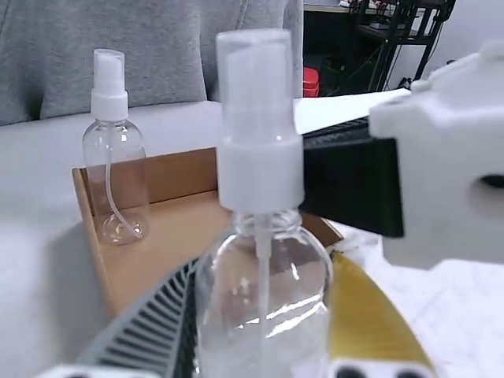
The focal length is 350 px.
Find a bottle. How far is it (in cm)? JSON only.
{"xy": [113, 141], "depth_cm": 23.5}
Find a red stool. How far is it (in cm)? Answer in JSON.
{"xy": [310, 74], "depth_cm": 154.7}
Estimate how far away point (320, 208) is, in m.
0.10
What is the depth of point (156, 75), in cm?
44.2
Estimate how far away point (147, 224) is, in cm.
29.4
